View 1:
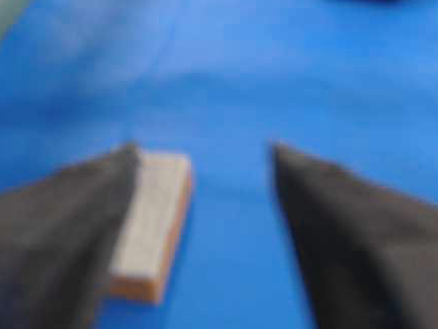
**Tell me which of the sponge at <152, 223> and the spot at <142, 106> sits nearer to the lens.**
sponge at <152, 223>

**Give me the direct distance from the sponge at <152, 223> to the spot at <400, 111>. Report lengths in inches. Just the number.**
10.2

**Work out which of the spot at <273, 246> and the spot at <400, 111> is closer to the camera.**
spot at <273, 246>

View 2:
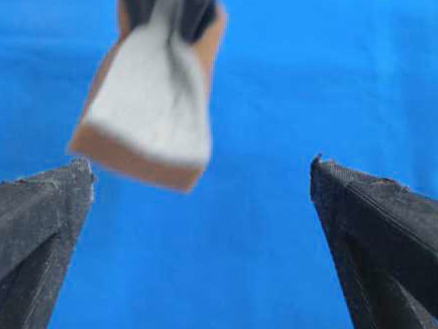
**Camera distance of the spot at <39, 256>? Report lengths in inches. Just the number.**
5.5

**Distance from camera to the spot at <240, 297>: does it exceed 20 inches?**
no

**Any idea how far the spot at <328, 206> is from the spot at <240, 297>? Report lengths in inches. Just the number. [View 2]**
7.8

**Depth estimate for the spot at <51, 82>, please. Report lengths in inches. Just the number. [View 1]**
23.2

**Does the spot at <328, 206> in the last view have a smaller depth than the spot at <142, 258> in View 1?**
yes

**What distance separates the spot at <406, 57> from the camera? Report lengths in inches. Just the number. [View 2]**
16.1

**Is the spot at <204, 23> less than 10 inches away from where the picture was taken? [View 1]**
no

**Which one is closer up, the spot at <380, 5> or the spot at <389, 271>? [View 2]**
spot at <389, 271>

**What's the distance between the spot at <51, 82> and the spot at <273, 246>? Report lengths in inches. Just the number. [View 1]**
10.5

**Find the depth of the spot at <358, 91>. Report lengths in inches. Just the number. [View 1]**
23.2

